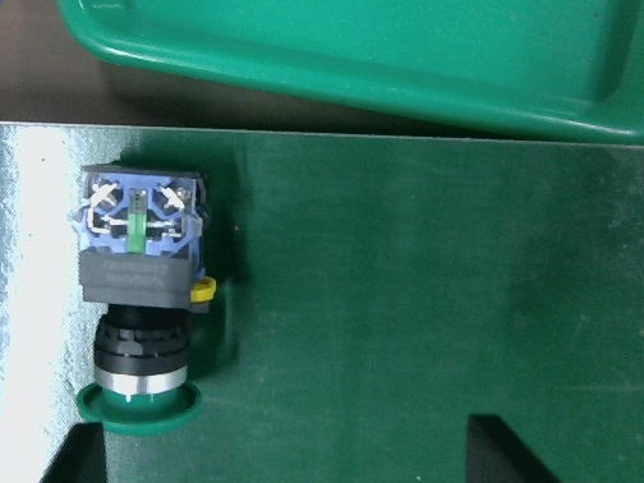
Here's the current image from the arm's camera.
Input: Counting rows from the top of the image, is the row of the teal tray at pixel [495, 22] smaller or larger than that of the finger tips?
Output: Smaller.
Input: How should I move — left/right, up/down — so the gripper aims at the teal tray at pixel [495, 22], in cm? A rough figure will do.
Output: 9 cm to the right, then 13 cm up.
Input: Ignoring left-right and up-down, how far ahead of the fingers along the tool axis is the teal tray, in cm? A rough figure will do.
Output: 10 cm.
